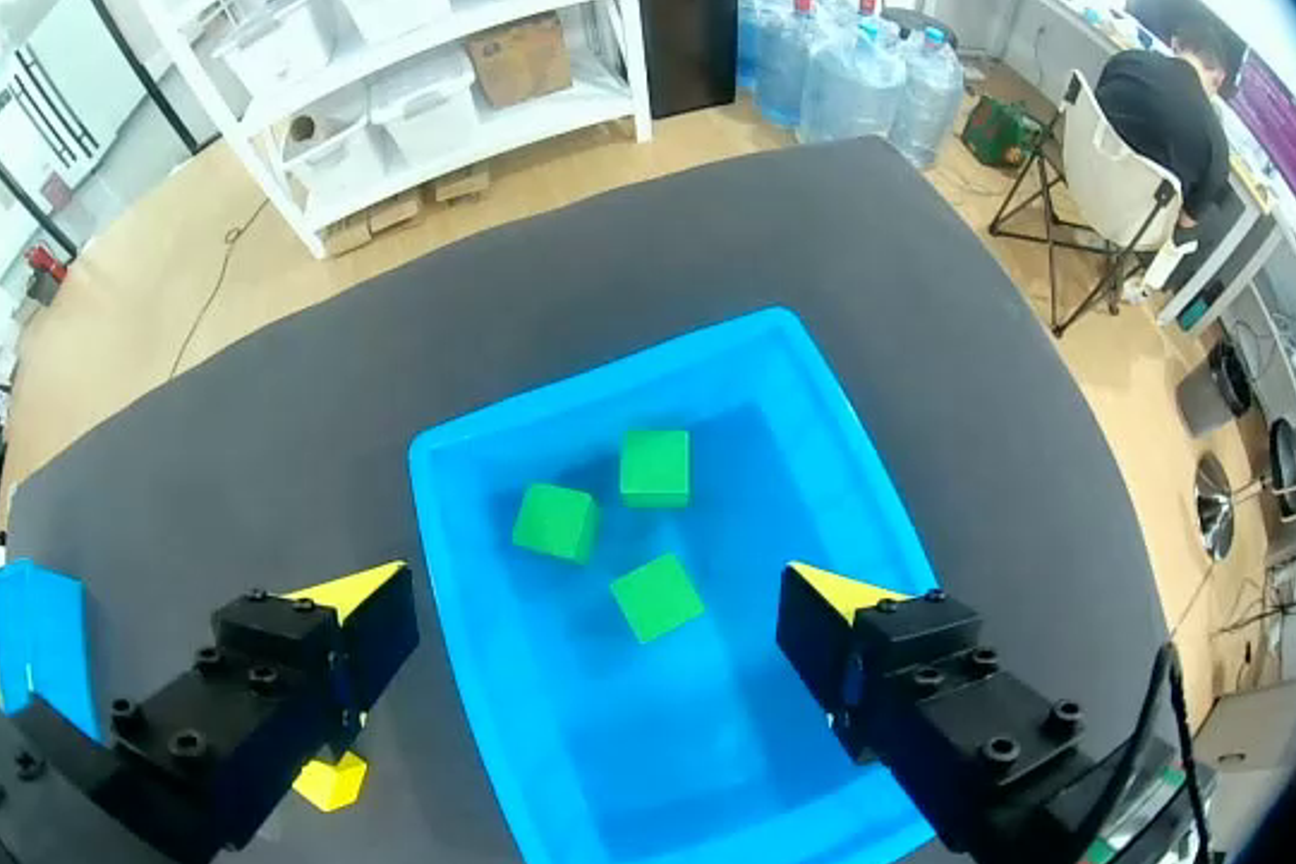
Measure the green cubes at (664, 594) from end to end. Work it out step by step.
Physical size ≈ 3.1 cm
Endpoints: (623, 617), (691, 580)
Size in pixels = √((691 − 623)² + (617 − 580)²) = 77 px
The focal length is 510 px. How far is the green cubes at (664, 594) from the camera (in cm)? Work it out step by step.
Distance from the camera = focal length × physical size ÷ size in pixels = 510 × 3.1 ÷ 77 = 20.5 cm
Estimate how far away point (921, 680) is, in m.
0.062
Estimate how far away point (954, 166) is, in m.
1.311
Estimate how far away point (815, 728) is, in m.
0.184
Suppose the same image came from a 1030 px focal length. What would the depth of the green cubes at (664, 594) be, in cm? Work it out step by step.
Distance from the camera = focal length × physical size ÷ size in pixels = 1030 × 3.1 ÷ 77 = 41.5 cm
